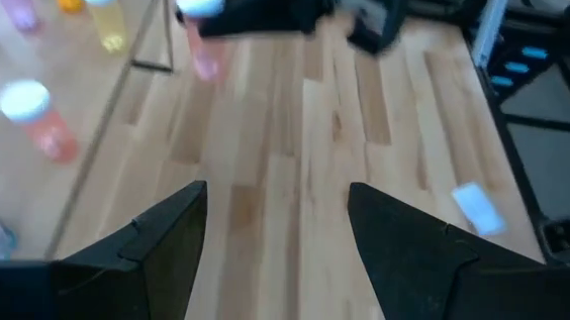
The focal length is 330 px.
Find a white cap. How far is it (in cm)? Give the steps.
Position in the image: (24, 97)
Endpoints: (7, 117), (40, 83)
Size in pixels = √((40 − 7)² + (117 − 83)²) = 47 px
Actual size ≈ 2.7 cm
Depth = focal length × actual size / size in pixels = 330 × 2.7 / 47 = 19.0 cm
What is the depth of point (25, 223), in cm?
21.6
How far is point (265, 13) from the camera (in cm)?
20.7
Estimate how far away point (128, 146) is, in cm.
41.9
